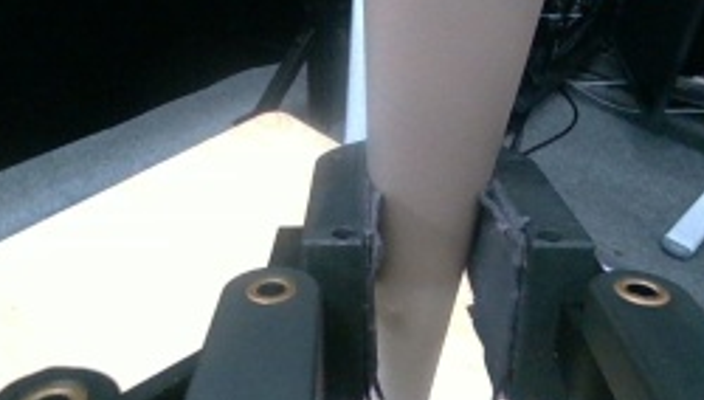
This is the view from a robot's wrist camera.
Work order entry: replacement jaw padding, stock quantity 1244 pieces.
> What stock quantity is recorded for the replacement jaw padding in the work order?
The recorded stock quantity is 1244 pieces.
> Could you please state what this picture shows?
The picture shows a smooth, beige, tapering cylindrical form between the two dark jaws of a gripper, above a pale, brightly lit surface.
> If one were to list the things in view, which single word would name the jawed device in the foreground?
Gripper
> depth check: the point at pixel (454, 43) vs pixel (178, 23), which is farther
pixel (178, 23)
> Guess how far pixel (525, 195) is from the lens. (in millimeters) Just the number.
86
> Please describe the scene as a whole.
Two dark gripper jaws stand on either side of a smooth, beige, tapering form that extends beyond the top of the view. A pale, brightly lit surface lies below and to the left. Grey flooring, dark cables and a light-coloured bar can be seen in the background.
